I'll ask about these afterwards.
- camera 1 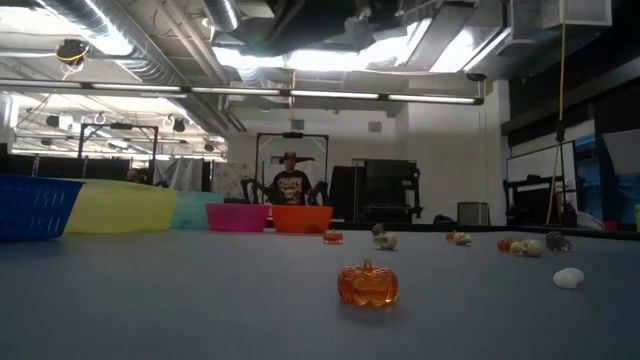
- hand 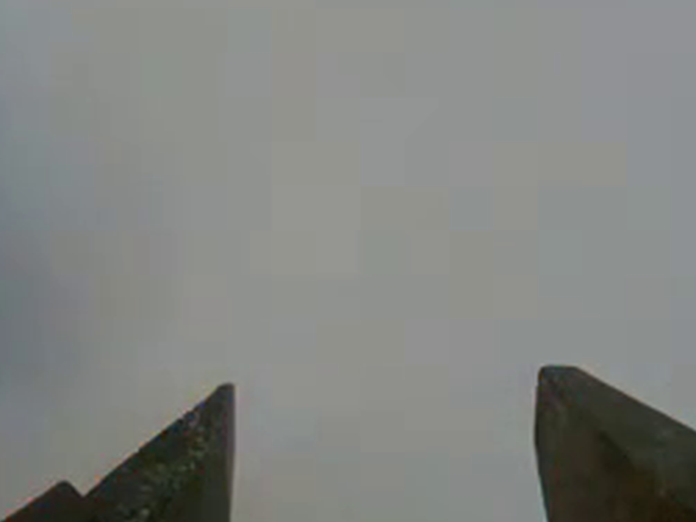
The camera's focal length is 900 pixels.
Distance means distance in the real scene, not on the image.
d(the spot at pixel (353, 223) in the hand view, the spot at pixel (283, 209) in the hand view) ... 0.019 m
